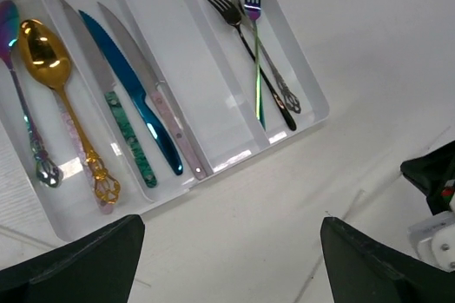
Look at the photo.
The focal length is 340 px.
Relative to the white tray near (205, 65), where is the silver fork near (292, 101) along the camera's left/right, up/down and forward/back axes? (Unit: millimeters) 112 to the right, 38 down and 27 forward
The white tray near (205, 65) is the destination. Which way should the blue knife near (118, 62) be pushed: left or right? right
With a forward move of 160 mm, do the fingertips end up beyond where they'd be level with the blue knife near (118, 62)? nope
